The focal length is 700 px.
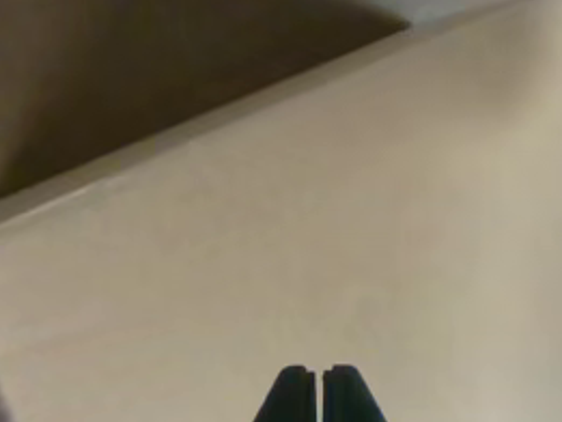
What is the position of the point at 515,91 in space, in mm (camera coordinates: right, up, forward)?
(72, 37, 208)

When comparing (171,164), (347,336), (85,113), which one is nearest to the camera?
(171,164)

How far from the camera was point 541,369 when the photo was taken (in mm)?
213

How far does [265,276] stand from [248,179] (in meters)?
0.03

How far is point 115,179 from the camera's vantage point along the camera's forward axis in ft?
0.58

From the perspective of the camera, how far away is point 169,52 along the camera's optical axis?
0.910 ft

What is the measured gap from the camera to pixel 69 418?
0.18 m

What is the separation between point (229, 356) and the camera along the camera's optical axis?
192 mm

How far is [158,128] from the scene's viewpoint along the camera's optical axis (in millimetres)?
281

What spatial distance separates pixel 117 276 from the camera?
181 millimetres

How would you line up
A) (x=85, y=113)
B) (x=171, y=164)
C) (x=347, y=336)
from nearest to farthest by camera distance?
(x=171, y=164), (x=347, y=336), (x=85, y=113)

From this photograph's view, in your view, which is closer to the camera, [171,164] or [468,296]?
[171,164]

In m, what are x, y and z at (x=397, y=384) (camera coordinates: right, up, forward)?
(0.035, -0.051, 0.209)

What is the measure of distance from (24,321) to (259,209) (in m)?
0.06

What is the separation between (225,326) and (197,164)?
4.4cm

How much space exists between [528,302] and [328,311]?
66mm

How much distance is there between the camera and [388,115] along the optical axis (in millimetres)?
196

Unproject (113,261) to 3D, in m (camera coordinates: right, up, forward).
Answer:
(-0.042, -0.012, 0.180)

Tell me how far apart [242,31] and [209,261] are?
5.15 inches

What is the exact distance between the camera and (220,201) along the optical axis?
7.30 inches

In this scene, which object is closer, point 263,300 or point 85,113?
point 263,300

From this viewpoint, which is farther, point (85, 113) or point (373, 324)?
point (85, 113)

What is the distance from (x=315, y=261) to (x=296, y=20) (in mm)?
134
